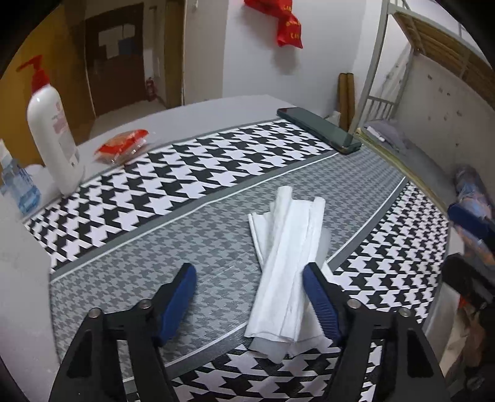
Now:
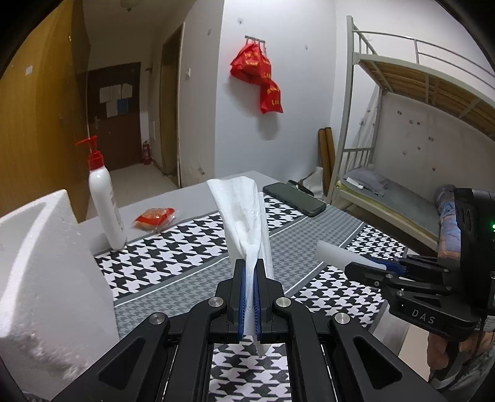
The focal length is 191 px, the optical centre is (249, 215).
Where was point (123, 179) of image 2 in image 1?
[122, 116]
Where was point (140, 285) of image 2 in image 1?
[80, 248]
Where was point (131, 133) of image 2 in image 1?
[133, 72]
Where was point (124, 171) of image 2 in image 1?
[125, 109]
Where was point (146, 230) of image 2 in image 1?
[107, 163]
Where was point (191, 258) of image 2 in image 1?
[155, 202]
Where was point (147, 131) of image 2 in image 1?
[151, 68]
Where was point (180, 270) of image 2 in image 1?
[135, 222]
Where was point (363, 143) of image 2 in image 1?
[387, 96]
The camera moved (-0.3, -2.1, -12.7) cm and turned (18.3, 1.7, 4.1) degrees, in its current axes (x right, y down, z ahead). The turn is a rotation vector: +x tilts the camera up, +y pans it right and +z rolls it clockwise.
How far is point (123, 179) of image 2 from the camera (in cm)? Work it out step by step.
Match in image 1: (122, 116)
Lens distortion: too large to triangulate
Depth ≈ 252.4 cm
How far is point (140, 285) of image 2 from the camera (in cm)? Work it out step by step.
Match in image 1: (80, 248)
Lens distortion: too large to triangulate
Depth ≈ 23.0 cm
